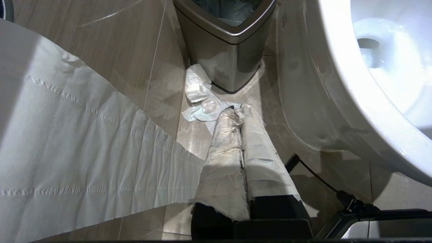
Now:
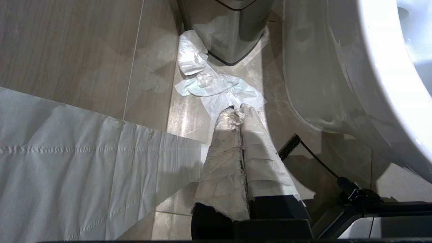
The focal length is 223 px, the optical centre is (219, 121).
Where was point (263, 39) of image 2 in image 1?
[260, 70]
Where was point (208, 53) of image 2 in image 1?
[211, 83]
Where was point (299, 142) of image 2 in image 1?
[299, 161]
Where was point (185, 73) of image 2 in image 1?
[191, 101]
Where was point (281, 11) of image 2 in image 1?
[275, 47]
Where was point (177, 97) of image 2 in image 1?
[184, 123]
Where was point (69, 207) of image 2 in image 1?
[113, 165]
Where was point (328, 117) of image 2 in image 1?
[322, 136]
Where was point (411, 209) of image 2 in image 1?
[405, 213]
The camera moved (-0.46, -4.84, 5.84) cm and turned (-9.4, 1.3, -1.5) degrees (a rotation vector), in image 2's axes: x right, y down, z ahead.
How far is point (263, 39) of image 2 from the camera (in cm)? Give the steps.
In image 1: (260, 70)
Lens distortion: small
Corrected for the turn = (260, 70) rotated by (9.4, -1.3, 1.5) degrees = (259, 31)
Shift in y = 31 - 39 = -8 px, too small to triangulate
Depth: about 73.9 cm
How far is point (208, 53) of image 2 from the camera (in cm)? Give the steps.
In image 1: (211, 83)
Lens distortion: small
Corrected for the turn = (211, 83) rotated by (9.4, -1.3, 1.5) degrees = (207, 44)
Shift in y = 44 - 53 = -9 px, too small to triangulate
Depth: about 69.8 cm
